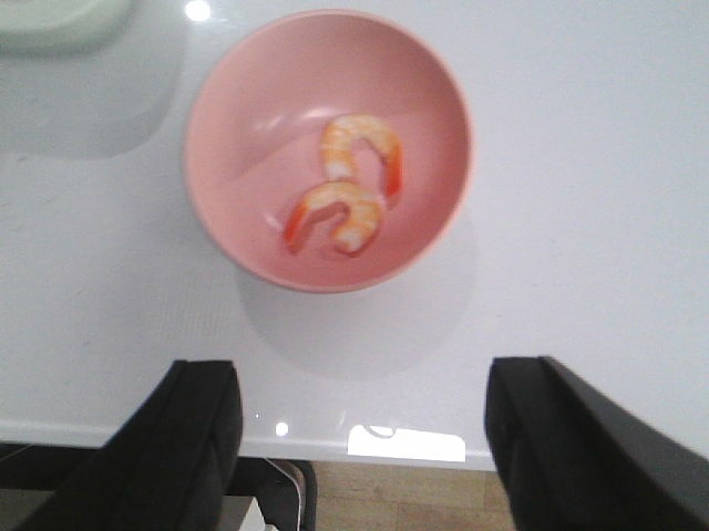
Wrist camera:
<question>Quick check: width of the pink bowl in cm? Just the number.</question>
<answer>13.1</answer>
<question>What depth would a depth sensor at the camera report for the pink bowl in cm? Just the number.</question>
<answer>28.1</answer>
